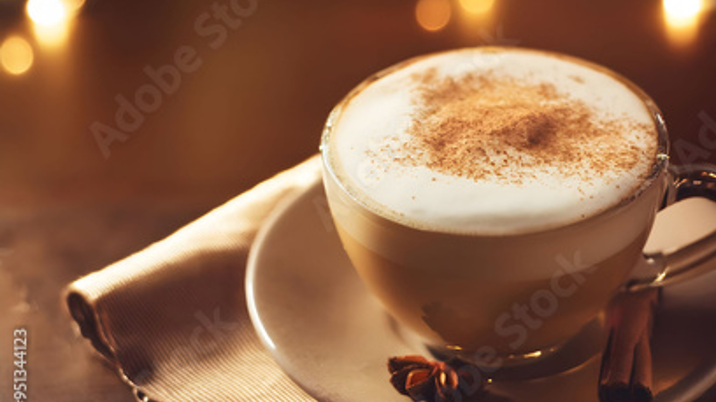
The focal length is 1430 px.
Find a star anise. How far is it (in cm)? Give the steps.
Position in the image: (429, 380)
Edge pixels: (388, 369), (479, 387)
Apparent size = sqrt((479 - 388)**2 + (387 - 369)**2) = 93 px
Actual size ~ 2.6 cm
Depth = focal length * actual size / apparent size = 1430 * 2.6 / 93 = 40.0 cm
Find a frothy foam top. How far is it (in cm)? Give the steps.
Position in the image: (494, 143)
Edge pixels: (329, 150), (655, 139)
Apparent size = sqrt((655 - 329)**2 + (150 - 139)**2) = 326 px
Actual size ~ 9.5 cm
Depth = focal length * actual size / apparent size = 1430 * 9.5 / 326 = 41.7 cm
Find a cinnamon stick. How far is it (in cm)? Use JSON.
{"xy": [629, 351], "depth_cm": 41.0}
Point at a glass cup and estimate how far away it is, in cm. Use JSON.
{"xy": [525, 265], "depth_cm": 39.2}
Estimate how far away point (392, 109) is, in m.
0.436
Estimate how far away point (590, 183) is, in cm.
39.9
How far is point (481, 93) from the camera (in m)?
0.445
